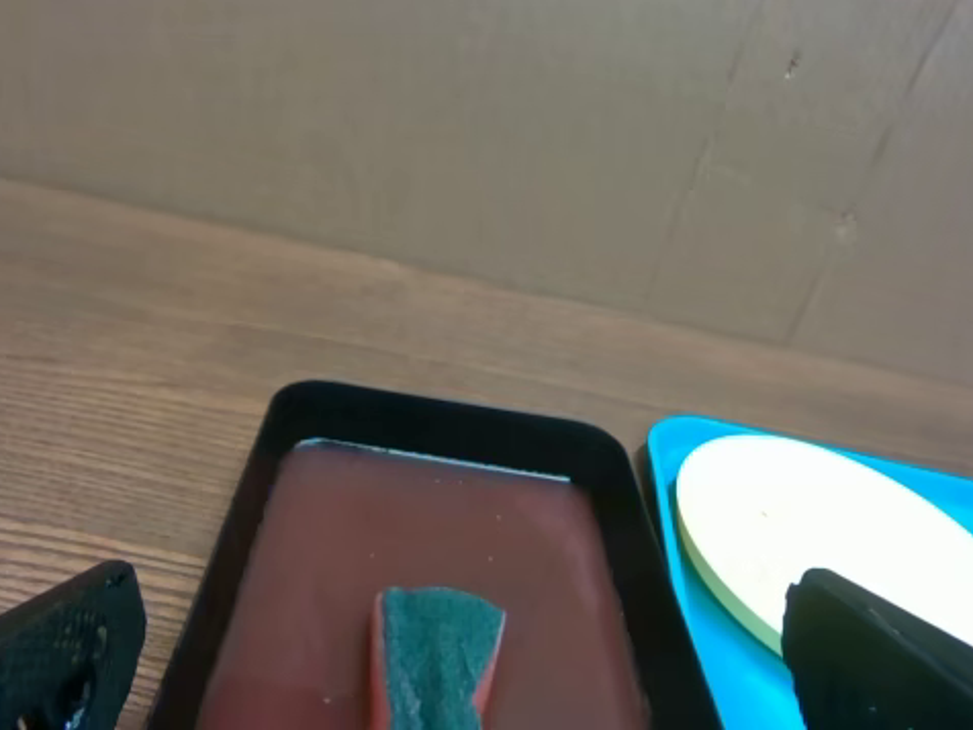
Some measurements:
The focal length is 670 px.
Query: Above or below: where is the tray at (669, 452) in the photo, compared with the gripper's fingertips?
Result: Above.
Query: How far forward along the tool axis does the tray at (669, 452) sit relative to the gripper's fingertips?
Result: Approx. 11.3 in.
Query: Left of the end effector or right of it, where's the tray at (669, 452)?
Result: Right.
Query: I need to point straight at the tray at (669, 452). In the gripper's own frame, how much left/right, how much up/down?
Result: Right: 5.1 in, down: 6.6 in.
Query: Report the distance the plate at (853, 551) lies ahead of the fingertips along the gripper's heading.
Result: Approx. 8.8 in.
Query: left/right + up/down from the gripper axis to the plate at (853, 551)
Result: Right: 8.7 in, down: 7.6 in.
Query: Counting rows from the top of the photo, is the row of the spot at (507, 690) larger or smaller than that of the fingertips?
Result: Larger.
